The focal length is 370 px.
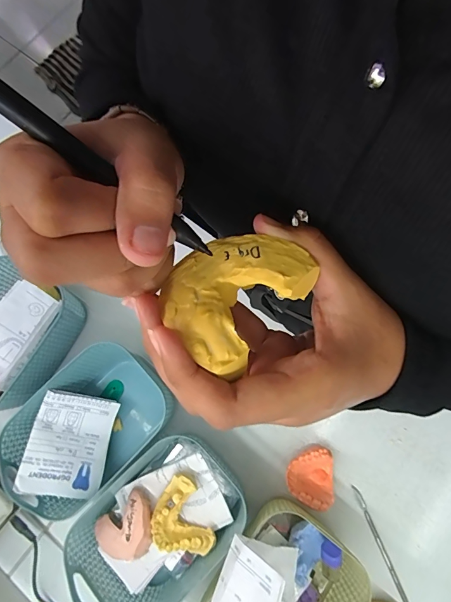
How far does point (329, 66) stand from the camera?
0.498ft

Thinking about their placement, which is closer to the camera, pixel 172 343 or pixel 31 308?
pixel 172 343

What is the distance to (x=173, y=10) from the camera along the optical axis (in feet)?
0.56

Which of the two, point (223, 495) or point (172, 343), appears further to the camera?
point (223, 495)

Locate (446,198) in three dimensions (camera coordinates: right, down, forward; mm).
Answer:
(87, -40, 145)

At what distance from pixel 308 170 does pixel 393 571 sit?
43.5cm

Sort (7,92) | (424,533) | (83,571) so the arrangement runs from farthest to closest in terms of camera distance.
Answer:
1. (424,533)
2. (83,571)
3. (7,92)

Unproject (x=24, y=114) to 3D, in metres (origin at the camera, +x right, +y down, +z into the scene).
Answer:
(-0.066, -0.061, 0.123)

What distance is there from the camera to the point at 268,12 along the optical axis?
15.3 centimetres

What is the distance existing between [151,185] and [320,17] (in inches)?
4.04

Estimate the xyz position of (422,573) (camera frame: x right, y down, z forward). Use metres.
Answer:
(0.208, 0.286, 0.391)

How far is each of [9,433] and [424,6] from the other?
0.46 metres

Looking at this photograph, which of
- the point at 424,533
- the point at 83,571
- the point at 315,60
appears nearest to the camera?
the point at 315,60

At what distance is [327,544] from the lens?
37.4cm

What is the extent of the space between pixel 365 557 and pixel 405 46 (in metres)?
0.46

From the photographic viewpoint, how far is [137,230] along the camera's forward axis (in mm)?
120

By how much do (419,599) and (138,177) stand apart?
1.623 ft

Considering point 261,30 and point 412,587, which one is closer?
point 261,30

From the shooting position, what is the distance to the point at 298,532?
0.38 metres

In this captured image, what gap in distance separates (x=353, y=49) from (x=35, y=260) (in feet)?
0.47

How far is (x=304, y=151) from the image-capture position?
166mm

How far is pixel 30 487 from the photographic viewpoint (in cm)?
37.5

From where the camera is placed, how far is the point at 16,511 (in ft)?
1.36
